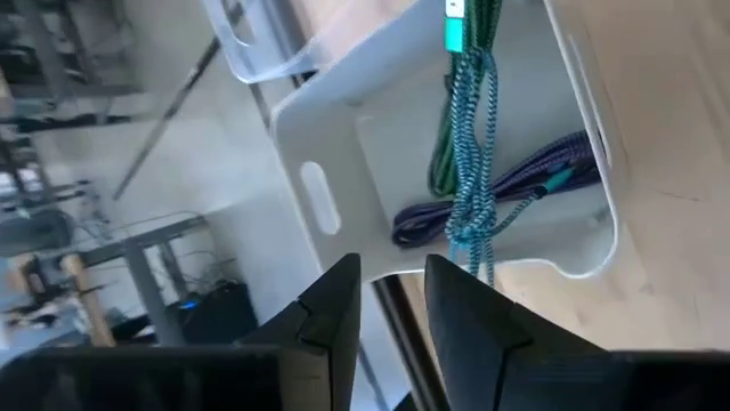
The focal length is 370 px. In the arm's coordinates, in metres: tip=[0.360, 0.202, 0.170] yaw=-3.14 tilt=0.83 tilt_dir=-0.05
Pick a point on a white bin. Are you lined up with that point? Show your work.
White bin: at (356, 125)
Going straight down, the gripper lands at: (583, 187)
Offset right in the image: about -0.169 m
Offset up in the image: about 0.025 m
Image right, in the arm's axes = (cos(yaw), sin(yaw)) = (cos(-3.14), sin(-3.14)) = (-1.000, -0.002)
Image up, in the arm's axes = (-sin(yaw), cos(yaw)) = (0.002, -1.000)
Move = offset right * image right + offset up * image up = -0.169 * (-1.000, -0.002) + 0.025 * (0.002, -1.000) = (0.169, -0.025) m
Target = tip + move = (0.360, 0.202) + (0.169, -0.025) = (0.529, 0.177) m
Length of the move = sqrt(0.169^2 + (-0.025)^2) = 0.171 m
Lined up (within 0.02 m)? 0.171 >= 0.02, so no
